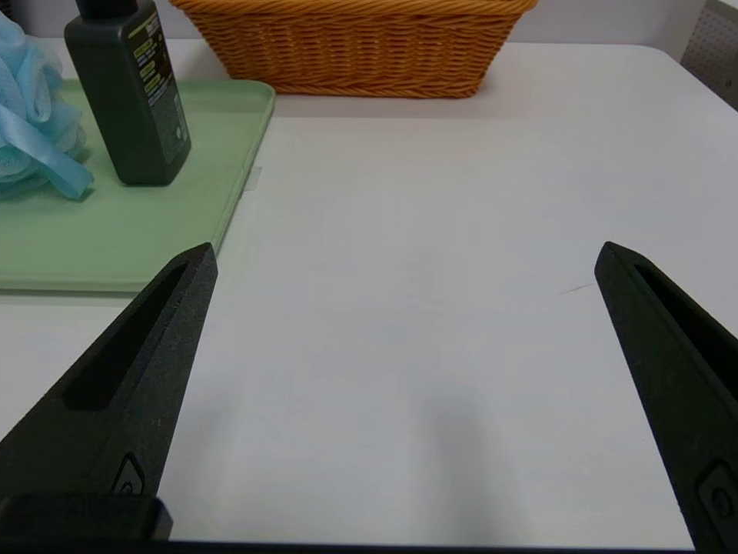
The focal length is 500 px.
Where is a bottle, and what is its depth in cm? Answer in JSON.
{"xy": [113, 37], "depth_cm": 27.1}
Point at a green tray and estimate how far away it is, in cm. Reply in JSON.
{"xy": [41, 241], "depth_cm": 29.6}
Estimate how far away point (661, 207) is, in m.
0.327
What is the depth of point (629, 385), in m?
0.223
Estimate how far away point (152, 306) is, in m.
0.091
